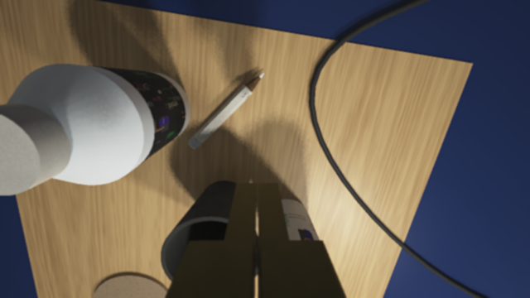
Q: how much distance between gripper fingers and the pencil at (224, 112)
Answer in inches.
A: Distance is 3.5 inches.
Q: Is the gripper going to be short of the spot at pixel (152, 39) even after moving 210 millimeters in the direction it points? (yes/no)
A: no
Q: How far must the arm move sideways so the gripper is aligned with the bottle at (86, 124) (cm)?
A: Roughly 7.0 centimeters left.
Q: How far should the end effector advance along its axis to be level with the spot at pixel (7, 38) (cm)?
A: About 8.2 centimeters.
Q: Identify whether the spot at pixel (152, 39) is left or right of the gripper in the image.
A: Going by the photo, left.
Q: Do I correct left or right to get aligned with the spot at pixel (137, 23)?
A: Pretty sure it's left.
